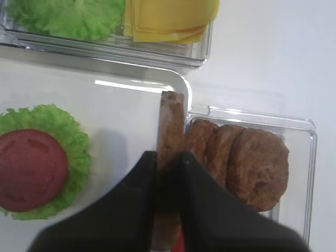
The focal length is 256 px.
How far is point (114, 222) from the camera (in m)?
0.061
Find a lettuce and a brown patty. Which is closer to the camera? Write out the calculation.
Lettuce: pixel (62, 18), depth ≈ 26.1 cm
Brown patty: pixel (171, 119), depth ≈ 12.6 cm
Depths: 12.6 < 26.1
Closer to the camera: brown patty
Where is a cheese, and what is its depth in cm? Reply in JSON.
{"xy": [168, 18], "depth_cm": 26.6}
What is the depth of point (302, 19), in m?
0.328
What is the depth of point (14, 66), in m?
0.292
